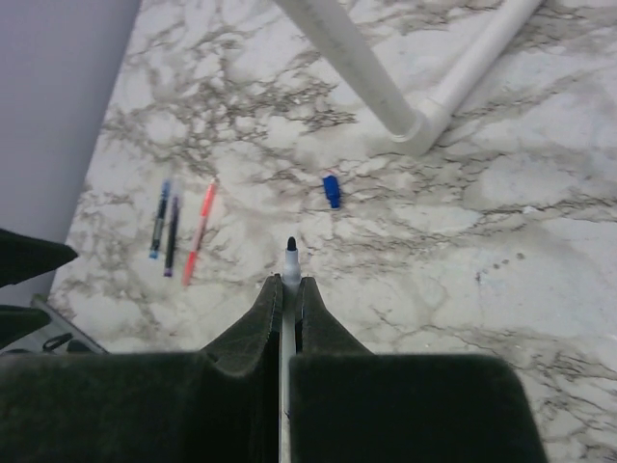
From where this photo was taken, how far away is the blue pen @ [159, 220]? Reply in plain English. Answer: The camera is 547 millimeters from the blue pen @ [159, 220].
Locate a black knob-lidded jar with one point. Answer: I can't find the black knob-lidded jar in this picture.
For this image, determine the depth of the pink-red pen. Reply in plain English. Answer: Depth: 497 millimeters.
Quick sanity check: the surface at [566, 140] more than 700 millimeters out from the camera? True or false? Answer: false
Quick one: the surface at [600, 65] nearer the lens than the surface at [286, 31]? True or false? Answer: true
